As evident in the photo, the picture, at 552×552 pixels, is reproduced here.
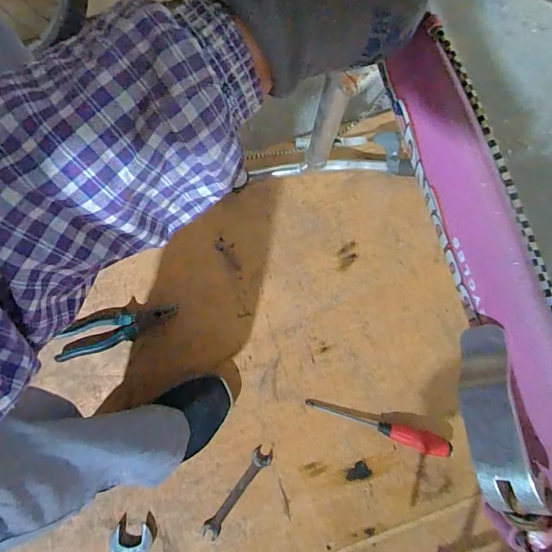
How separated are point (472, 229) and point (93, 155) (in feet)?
0.661

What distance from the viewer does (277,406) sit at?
2.126 feet

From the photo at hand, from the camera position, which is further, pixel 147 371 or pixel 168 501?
pixel 147 371

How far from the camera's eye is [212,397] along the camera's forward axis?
625 mm

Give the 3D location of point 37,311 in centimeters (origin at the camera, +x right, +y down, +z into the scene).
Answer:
(-12.5, 1.8, 21.6)

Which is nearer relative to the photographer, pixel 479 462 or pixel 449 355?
pixel 479 462

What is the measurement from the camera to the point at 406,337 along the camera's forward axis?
686mm

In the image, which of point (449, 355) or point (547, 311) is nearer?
point (547, 311)

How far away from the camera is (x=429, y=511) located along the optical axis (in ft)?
2.019

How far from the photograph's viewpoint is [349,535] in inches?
24.31

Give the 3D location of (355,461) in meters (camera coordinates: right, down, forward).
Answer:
(0.123, 0.285, 0.636)

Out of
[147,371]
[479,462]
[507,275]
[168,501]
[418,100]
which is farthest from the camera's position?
[147,371]

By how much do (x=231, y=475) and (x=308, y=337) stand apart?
0.242m

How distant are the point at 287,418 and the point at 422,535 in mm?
262

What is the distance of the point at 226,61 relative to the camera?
20.3 centimetres

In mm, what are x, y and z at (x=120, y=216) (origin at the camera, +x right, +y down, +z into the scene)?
(-79, -30, 209)

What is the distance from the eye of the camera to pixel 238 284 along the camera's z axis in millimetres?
699

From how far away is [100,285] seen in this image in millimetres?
684

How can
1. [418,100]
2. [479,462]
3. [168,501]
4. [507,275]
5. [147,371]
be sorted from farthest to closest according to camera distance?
1. [147,371]
2. [168,501]
3. [418,100]
4. [507,275]
5. [479,462]

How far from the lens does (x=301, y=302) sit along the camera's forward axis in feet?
2.264

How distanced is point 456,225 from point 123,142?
187 millimetres

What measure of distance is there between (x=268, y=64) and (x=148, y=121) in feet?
0.247

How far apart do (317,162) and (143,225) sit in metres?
0.417
